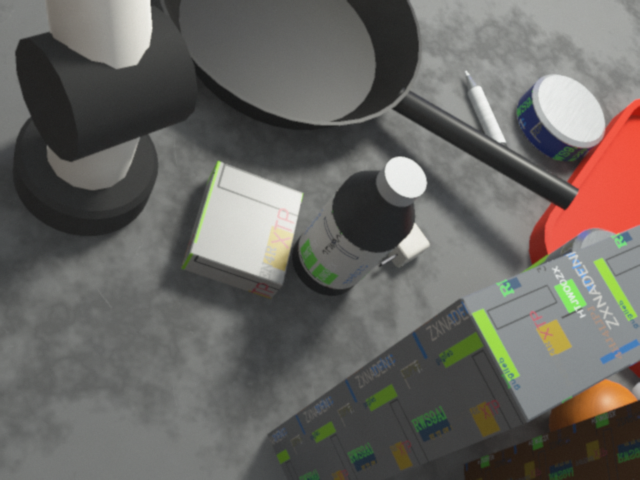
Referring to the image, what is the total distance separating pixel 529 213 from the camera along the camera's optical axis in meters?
0.73

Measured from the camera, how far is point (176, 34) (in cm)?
46.5

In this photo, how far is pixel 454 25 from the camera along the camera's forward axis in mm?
806

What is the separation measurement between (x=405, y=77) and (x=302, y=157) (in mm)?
122

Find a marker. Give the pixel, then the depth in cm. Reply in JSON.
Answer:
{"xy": [483, 110], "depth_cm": 74.9}

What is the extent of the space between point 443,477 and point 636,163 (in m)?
0.42

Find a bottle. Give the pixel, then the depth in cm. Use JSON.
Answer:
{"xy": [358, 227], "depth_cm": 52.6}

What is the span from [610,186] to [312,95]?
0.32 metres

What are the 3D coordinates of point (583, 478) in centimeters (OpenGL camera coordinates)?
(15.6, -14.1, -46.4)

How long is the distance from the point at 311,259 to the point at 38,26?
0.932 ft

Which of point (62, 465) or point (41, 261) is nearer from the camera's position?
point (62, 465)

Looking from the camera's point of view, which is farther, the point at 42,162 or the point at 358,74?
the point at 358,74

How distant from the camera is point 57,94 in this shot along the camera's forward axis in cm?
43.6

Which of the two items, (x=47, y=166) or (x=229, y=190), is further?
(x=229, y=190)

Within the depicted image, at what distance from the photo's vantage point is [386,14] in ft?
2.42

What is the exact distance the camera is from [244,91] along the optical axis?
66.0cm

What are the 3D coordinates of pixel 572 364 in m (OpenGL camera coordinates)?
(0.108, -0.053, -0.336)

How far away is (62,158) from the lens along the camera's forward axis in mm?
471

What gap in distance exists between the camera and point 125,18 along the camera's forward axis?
1.403 ft
